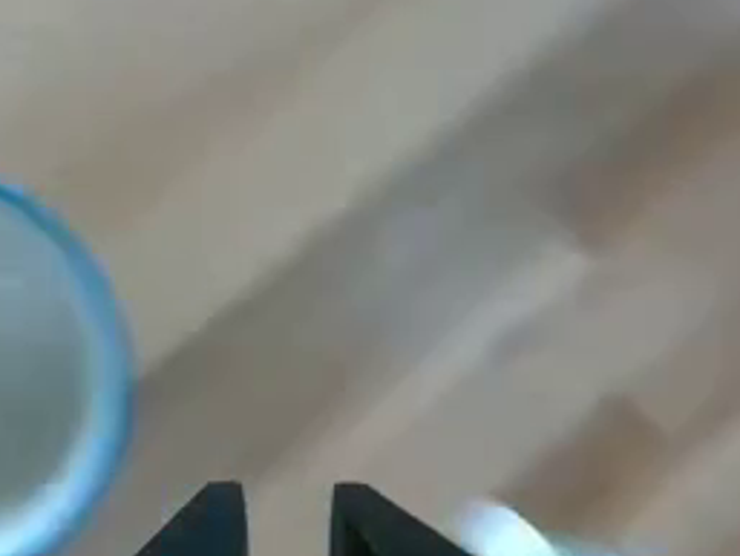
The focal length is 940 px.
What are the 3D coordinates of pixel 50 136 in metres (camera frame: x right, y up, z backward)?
(-0.099, 0.044, -0.281)

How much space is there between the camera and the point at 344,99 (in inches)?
12.20

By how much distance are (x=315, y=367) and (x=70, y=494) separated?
171 millimetres

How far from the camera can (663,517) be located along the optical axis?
0.38 metres

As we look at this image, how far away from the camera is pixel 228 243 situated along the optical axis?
29.5 centimetres

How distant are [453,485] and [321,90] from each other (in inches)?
6.05

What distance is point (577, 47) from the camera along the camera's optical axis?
15.14 inches

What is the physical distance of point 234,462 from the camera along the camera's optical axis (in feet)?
1.09

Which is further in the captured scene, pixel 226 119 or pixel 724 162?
pixel 724 162

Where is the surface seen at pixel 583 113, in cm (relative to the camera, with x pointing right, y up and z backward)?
(7.9, 6.2, -38.3)

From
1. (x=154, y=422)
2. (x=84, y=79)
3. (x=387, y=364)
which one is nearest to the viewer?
(x=84, y=79)

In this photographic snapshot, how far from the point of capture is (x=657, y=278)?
0.39 m

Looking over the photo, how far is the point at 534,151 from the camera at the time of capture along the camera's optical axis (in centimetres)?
37.6

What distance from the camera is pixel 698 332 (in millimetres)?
389

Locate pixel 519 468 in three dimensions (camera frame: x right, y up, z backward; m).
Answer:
(0.056, -0.073, -0.364)

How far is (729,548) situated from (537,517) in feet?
0.27

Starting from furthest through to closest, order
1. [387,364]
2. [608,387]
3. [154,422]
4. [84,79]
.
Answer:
1. [608,387]
2. [387,364]
3. [154,422]
4. [84,79]

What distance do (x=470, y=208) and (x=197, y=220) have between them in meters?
0.12

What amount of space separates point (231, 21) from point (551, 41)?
0.11 metres

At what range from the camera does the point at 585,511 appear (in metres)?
0.37

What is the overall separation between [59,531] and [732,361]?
0.969 feet

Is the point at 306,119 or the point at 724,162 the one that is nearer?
the point at 306,119

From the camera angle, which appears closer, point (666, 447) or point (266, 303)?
point (266, 303)
